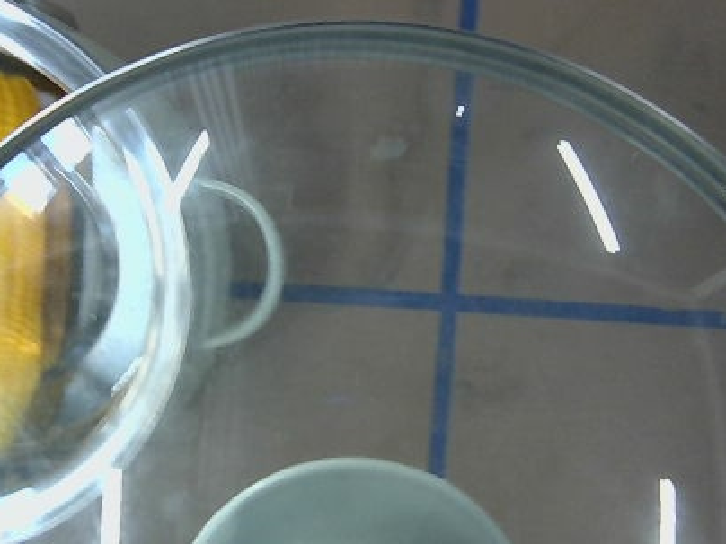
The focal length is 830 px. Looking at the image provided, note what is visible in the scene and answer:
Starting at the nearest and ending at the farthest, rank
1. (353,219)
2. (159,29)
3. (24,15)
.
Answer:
(24,15) → (353,219) → (159,29)

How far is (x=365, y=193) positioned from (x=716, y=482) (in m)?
0.239

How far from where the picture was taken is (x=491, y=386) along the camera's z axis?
0.480 metres

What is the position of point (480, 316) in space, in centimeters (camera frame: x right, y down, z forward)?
(6.6, 2.5, 47.1)

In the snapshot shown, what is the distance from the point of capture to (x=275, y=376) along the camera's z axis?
1.409ft

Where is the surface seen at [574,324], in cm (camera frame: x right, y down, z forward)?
(11.6, 2.9, 47.1)

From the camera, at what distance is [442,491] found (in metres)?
0.156

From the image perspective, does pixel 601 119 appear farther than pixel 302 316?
No

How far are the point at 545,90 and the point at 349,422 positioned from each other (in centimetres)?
30.4

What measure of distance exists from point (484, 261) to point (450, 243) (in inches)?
0.87

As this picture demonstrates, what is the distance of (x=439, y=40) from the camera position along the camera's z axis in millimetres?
187

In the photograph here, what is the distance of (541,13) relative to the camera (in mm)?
471

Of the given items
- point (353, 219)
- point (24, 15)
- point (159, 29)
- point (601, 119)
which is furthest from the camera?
point (159, 29)

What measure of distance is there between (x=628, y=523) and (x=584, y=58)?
10.35 inches

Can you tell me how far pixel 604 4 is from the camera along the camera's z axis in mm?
472

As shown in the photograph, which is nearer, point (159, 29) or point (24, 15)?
point (24, 15)

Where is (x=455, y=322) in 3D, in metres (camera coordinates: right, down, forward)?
(0.052, 0.028, 0.471)

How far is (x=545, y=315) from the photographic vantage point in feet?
1.546

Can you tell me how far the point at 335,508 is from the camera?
0.497 feet

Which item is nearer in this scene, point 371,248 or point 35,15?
point 35,15

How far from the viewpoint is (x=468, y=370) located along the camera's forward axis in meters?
0.476

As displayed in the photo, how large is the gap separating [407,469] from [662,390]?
34.0cm

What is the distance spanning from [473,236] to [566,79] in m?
0.290
